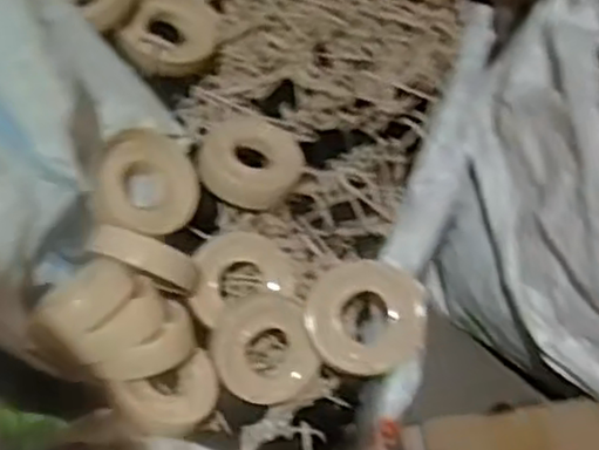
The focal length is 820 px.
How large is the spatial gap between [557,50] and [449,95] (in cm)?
18.8

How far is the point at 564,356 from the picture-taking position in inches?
46.45

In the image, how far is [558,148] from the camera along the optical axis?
116.2cm

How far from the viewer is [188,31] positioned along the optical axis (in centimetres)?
130.8

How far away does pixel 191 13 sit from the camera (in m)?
1.33

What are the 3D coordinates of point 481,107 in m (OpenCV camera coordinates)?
(0.254, -0.166, 1.285)

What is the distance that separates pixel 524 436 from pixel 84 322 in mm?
590

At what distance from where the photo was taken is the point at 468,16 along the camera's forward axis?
139.1cm

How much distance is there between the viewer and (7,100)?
102.3 cm

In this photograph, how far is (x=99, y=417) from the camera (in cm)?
100.1

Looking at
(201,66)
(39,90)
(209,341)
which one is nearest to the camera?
(39,90)

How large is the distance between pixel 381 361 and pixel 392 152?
0.38 meters

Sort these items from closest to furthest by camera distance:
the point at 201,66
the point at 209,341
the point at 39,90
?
1. the point at 39,90
2. the point at 209,341
3. the point at 201,66

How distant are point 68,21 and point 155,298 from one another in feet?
1.26

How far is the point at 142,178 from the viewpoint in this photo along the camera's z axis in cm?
116.4

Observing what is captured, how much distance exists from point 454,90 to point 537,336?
0.39 metres

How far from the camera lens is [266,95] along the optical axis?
4.454ft

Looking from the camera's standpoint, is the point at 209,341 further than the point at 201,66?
No

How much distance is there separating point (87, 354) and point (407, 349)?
1.383 ft

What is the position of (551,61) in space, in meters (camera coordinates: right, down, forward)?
(0.322, -0.210, 1.193)

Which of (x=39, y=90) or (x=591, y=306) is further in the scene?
(x=591, y=306)

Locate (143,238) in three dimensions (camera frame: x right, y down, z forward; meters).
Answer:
(-0.207, 0.017, 1.069)
